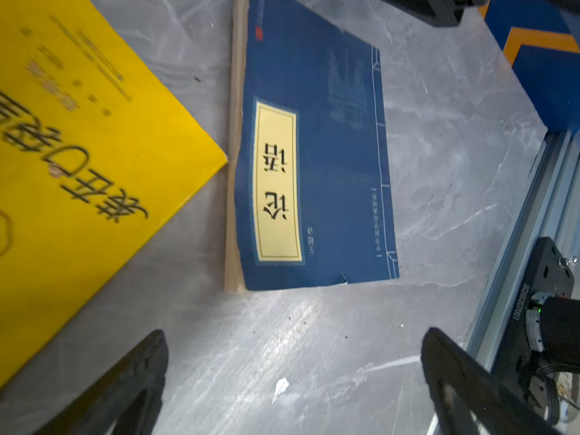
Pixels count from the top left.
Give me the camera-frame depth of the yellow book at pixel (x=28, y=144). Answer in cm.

approx. 11.7 cm

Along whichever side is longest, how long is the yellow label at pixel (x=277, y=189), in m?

approx. 0.092 m

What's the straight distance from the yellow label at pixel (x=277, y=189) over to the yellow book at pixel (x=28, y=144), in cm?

approx. 11.8 cm

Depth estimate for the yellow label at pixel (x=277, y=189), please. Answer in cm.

approx. 16.8 cm

